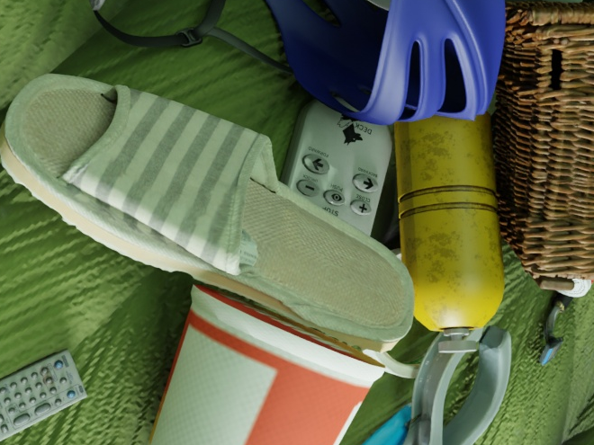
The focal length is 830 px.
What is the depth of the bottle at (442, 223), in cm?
57.3
